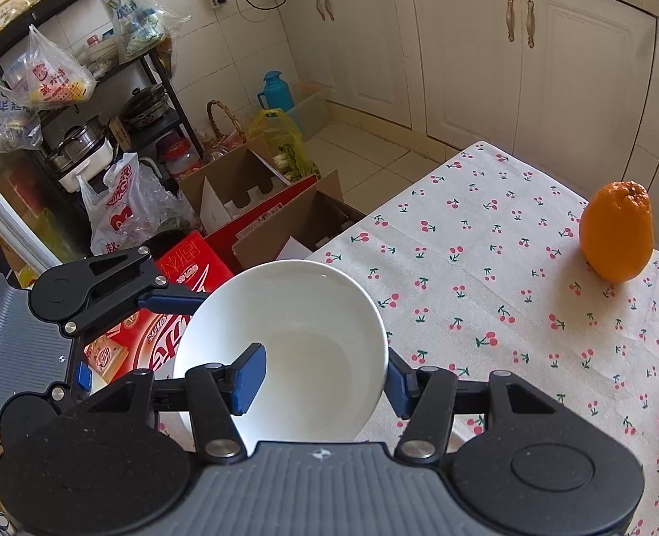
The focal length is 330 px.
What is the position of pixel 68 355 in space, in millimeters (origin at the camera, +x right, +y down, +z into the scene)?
(-136, 45, 128)

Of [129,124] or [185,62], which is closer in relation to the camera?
[129,124]

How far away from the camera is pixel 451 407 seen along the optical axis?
0.242 feet

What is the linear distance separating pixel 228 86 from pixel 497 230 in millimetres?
1592

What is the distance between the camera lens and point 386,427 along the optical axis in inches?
8.37

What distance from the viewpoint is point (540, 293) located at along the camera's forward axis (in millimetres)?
247

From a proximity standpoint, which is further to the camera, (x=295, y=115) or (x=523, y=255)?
(x=295, y=115)

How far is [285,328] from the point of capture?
0.559 ft

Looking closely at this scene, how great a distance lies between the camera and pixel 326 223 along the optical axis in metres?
0.816

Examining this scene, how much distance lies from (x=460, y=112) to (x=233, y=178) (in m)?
0.802

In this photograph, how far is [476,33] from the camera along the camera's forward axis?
0.727m

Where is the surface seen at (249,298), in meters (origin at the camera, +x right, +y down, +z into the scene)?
(-0.042, 0.016, 0.169)

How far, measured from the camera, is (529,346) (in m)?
0.222

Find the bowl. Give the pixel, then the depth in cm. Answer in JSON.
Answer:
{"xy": [297, 340], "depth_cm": 16.8}

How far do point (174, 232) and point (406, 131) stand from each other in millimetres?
997

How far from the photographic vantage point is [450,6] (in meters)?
0.716

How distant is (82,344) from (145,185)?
985mm

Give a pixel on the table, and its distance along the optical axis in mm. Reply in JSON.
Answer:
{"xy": [488, 238], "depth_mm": 291}
